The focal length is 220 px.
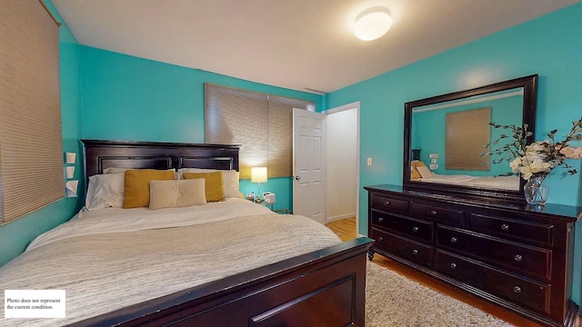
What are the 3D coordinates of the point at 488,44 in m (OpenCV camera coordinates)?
(1.95, -1.18, 2.17)

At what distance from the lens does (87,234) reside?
1.36m

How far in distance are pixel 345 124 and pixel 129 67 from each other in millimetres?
3704

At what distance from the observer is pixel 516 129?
77.2 inches

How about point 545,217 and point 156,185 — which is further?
point 156,185

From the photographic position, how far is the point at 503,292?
5.82 feet

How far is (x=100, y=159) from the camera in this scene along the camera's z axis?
8.00 feet

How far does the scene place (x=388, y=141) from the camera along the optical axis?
3.09 metres

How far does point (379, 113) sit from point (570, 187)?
1.95 meters

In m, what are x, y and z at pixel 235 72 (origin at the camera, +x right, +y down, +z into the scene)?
(-0.79, -1.29, 3.10)

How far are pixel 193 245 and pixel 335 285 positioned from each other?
0.81 meters

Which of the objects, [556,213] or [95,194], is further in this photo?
[95,194]

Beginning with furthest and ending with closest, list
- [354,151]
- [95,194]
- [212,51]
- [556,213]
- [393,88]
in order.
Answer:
[354,151]
[393,88]
[212,51]
[95,194]
[556,213]

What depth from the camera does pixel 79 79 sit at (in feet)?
7.82

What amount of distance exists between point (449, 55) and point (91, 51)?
13.1ft

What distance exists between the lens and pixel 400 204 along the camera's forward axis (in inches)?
97.7

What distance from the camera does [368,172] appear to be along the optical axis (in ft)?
11.2

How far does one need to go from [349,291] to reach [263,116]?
9.46 ft

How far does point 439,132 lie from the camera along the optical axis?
8.38ft

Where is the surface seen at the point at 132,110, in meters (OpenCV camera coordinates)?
(-1.93, -0.65, 2.68)

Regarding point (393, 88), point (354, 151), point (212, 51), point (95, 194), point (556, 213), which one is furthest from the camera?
point (354, 151)

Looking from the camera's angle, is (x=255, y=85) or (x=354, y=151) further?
(x=354, y=151)

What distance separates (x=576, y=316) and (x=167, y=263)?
2.94m
